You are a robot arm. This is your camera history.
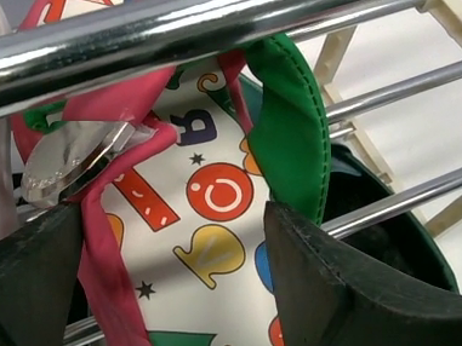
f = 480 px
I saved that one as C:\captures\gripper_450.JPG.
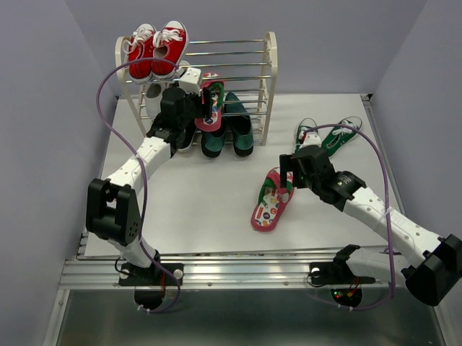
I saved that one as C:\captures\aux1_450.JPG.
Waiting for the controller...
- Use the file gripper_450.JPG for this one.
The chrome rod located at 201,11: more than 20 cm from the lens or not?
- No.
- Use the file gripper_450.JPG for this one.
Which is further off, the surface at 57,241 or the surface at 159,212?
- The surface at 159,212.
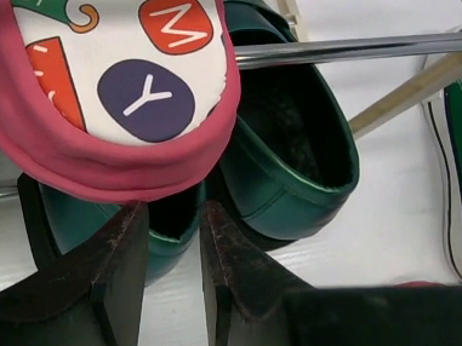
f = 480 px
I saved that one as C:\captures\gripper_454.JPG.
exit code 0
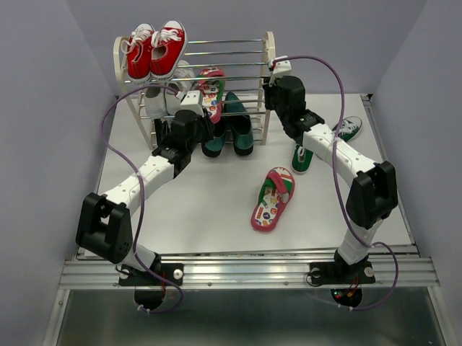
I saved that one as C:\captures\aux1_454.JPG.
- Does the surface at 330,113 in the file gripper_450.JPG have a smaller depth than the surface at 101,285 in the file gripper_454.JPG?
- No.
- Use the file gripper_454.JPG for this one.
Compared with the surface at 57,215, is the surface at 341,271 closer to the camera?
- No.
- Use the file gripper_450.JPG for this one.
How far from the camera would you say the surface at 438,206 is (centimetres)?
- Around 45.4 cm.
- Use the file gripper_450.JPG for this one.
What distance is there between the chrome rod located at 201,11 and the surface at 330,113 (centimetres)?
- Around 16.9 cm.
